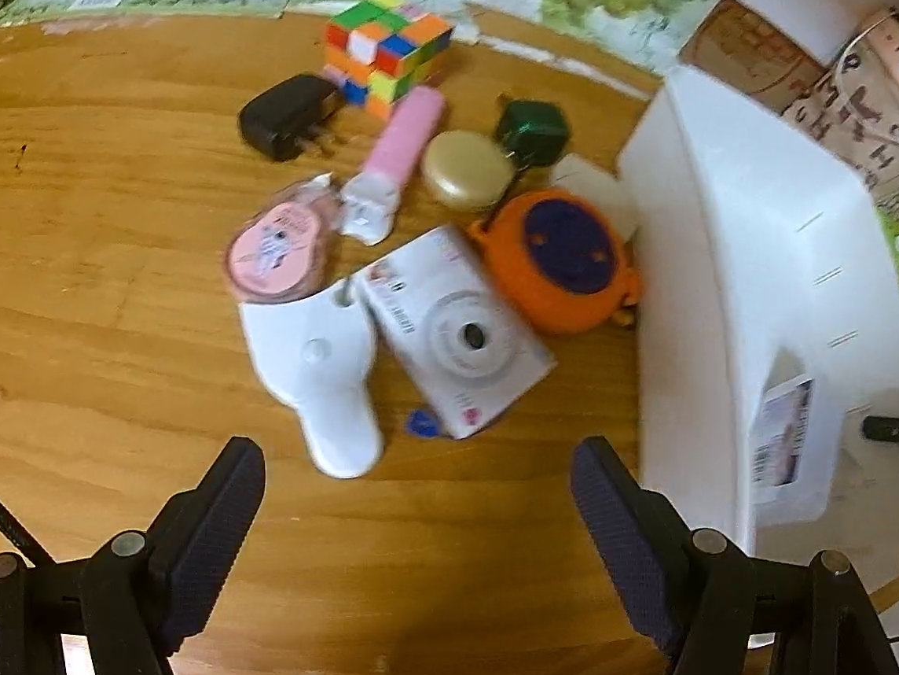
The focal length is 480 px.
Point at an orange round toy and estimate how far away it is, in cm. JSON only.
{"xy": [553, 254], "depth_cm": 22.4}
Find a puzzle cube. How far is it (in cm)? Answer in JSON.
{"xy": [383, 44], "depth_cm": 23.2}
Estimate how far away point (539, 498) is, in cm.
21.5
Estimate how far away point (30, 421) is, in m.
0.18
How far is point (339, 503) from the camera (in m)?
0.20
